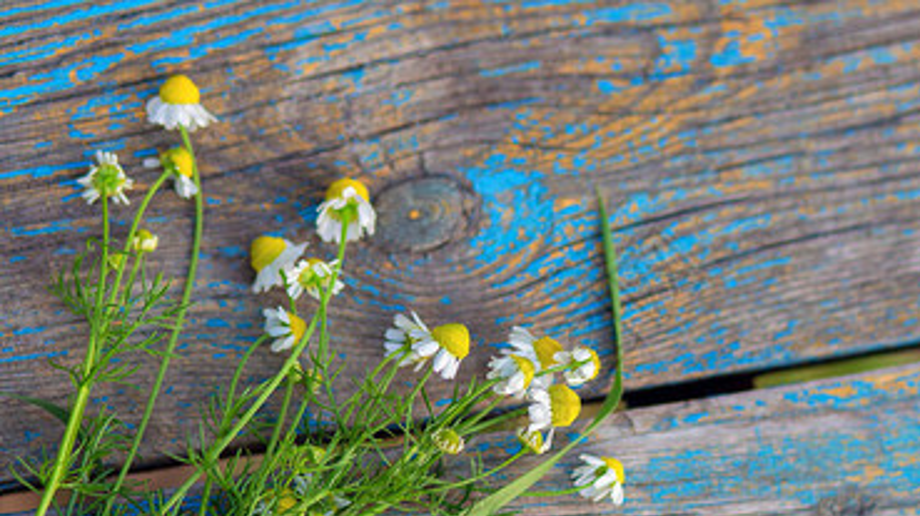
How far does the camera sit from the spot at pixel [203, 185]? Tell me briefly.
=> Around 15.7 in.
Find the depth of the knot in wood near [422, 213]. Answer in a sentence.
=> It's roughly 15.9 in from the lens.
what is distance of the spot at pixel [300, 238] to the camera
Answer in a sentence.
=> The spot at pixel [300, 238] sits about 15.8 in away.
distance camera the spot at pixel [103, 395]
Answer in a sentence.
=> It's roughly 15.4 in from the lens.
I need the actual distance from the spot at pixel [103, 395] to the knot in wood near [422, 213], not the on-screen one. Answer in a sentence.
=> It comes to 4.6 in.
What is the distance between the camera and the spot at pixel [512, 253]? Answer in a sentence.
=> It's roughly 16.1 in from the lens.
